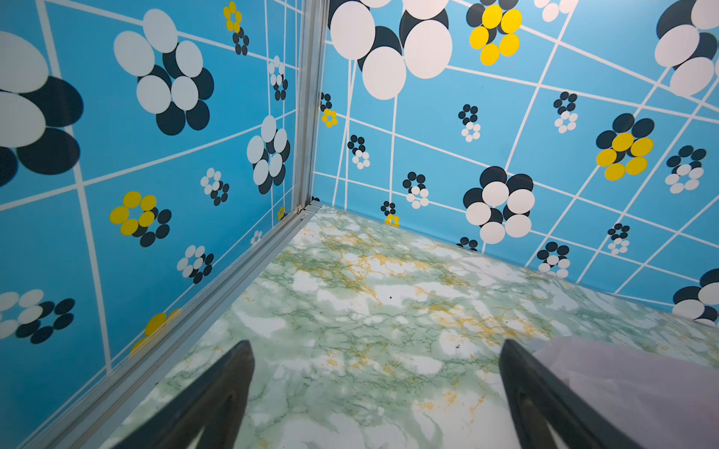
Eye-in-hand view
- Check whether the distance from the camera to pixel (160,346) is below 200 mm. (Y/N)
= N
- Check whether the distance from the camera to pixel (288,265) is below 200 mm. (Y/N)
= N
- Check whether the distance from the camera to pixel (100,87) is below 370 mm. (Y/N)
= Y
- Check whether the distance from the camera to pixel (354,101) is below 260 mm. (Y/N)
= N
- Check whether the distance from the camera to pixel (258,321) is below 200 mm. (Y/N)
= N
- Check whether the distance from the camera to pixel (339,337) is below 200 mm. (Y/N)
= N
